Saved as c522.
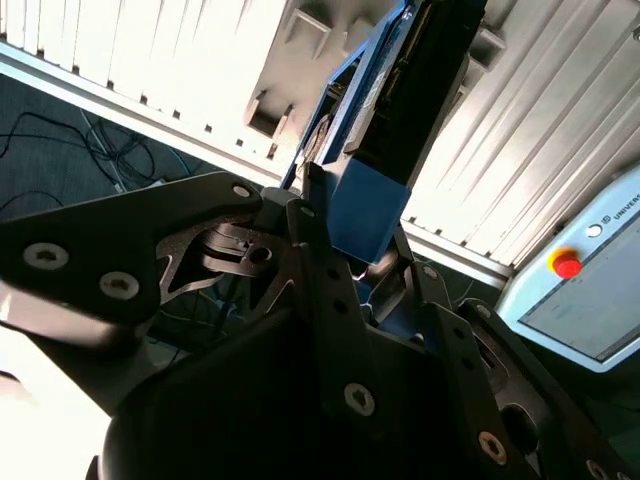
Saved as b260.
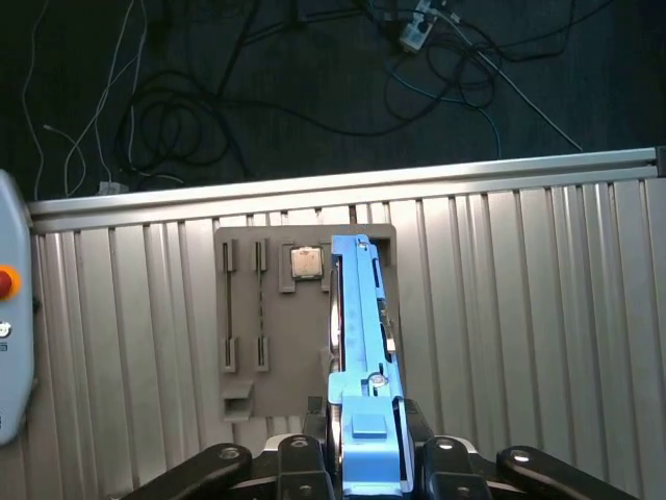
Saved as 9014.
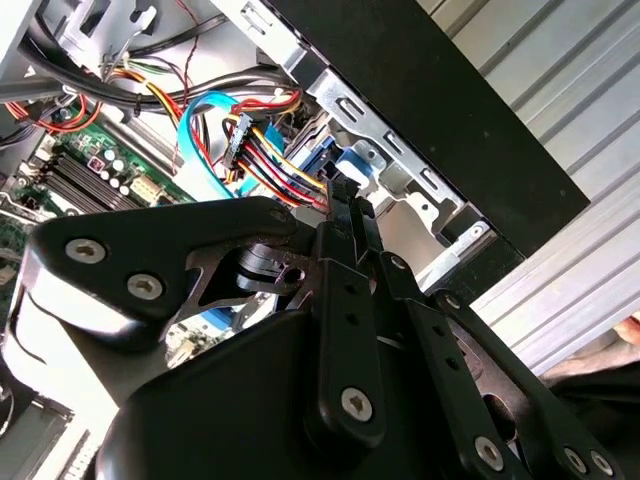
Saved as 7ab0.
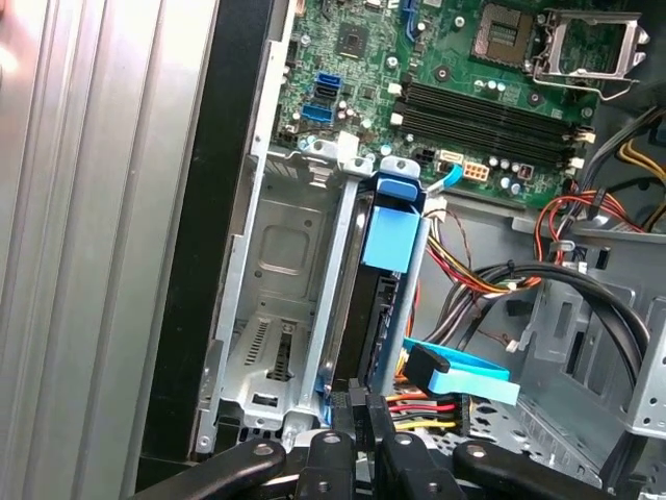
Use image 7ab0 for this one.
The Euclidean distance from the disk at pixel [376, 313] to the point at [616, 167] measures 28.5 centimeters.
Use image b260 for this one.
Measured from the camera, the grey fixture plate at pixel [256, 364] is 45.2 centimeters away.
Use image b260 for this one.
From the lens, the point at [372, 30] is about 132.0 centimeters away.
